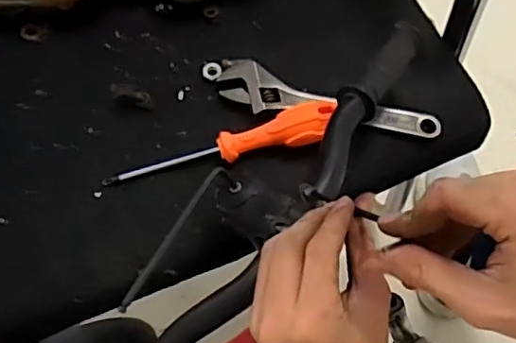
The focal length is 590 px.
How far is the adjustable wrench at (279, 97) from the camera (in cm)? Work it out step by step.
Edges: (202, 67), (434, 139)
Actual span across the line of sight ≈ 20.9 cm
Apparent span = √((434 - 202)² + (139 - 67)²) = 243 px
Depth = focal length × actual span / apparent span = 590 × 20.9 / 243 = 50.7 cm
